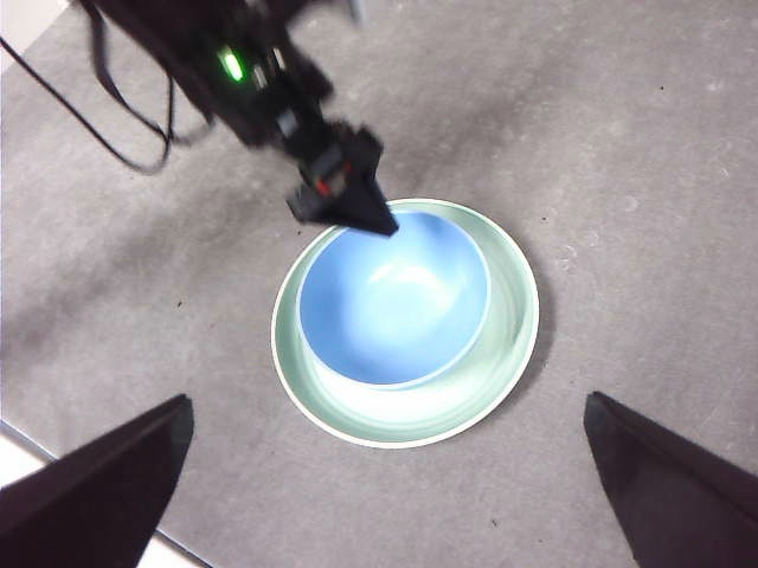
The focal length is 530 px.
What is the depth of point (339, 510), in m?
0.36
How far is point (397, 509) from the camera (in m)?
0.35
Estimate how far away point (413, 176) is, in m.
0.48
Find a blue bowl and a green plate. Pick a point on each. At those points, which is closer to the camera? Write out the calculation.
Blue bowl: pixel (393, 308), depth ~ 42.2 cm
Green plate: pixel (428, 413), depth ~ 37.7 cm
Depths: 37.7 < 42.2
Closer to the camera: green plate
